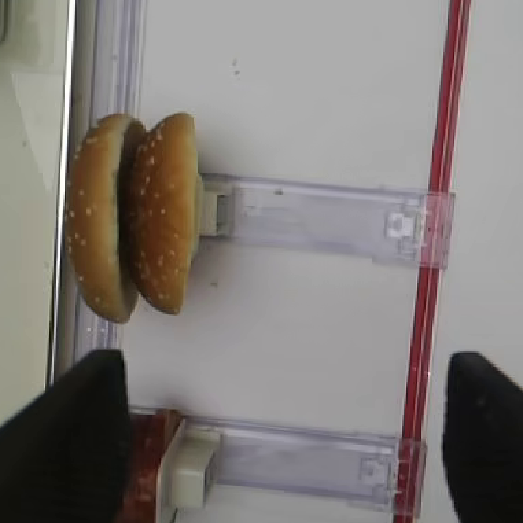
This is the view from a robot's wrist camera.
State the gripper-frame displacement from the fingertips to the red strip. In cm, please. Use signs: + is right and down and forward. 6.5, 18.1, 17.7
